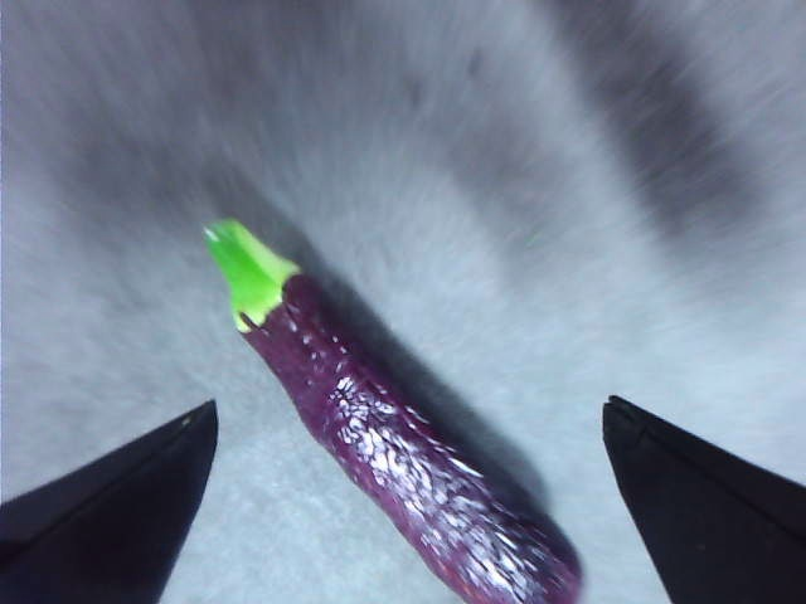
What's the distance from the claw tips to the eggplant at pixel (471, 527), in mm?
The eggplant at pixel (471, 527) is 78 mm away.

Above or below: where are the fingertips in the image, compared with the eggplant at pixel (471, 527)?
In the image, the fingertips are above the eggplant at pixel (471, 527).

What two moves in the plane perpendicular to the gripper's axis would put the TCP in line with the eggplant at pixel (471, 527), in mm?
Go 20 mm to the right and 65 mm down.

